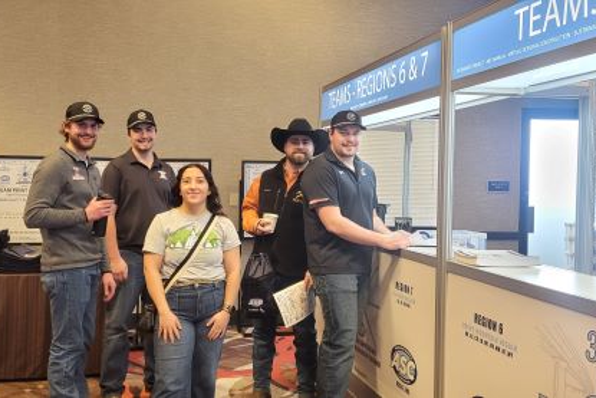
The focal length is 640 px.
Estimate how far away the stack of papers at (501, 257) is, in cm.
243.2
